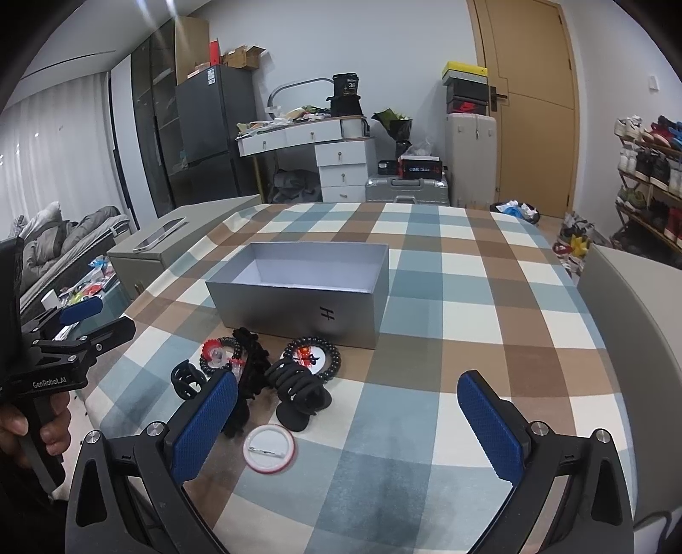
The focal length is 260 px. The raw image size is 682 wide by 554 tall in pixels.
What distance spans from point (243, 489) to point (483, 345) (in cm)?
24.4

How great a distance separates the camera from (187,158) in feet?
5.61

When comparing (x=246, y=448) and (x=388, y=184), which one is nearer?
(x=246, y=448)

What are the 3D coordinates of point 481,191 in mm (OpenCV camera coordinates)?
(816, -650, 1391)

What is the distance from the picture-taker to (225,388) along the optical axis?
0.305 ft

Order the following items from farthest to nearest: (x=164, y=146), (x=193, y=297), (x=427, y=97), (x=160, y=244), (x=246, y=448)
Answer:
(x=164, y=146), (x=427, y=97), (x=160, y=244), (x=193, y=297), (x=246, y=448)

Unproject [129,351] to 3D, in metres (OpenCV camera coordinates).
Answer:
(-0.302, 0.077, 0.261)

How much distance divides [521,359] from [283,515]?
240 mm

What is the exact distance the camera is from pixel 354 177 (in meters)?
1.62

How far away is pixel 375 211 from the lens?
578 mm

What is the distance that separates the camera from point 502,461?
2.37 inches

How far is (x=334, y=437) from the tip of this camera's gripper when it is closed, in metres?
0.08

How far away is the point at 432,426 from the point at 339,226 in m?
0.43

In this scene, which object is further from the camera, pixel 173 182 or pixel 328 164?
pixel 173 182

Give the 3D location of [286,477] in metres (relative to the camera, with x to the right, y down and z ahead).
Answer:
(-0.044, 0.127, 0.149)

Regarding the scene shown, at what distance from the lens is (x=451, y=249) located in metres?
0.40

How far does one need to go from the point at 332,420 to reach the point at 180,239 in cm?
48.5

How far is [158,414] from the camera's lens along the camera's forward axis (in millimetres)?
187

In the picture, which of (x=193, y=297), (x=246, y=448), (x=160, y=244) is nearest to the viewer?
(x=246, y=448)

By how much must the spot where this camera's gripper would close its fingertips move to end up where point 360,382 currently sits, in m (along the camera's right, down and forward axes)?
(0.009, 0.038, 0.086)

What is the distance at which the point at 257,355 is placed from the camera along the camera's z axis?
224mm

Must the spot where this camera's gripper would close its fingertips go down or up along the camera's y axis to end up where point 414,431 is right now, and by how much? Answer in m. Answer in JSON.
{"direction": "down", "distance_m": 0.064}

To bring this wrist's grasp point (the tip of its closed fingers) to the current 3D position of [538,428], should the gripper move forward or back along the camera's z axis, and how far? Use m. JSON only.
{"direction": "back", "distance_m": 0.070}

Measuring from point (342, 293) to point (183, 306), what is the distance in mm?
270

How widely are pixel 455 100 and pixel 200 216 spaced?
5.175 feet

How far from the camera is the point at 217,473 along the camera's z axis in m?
0.15
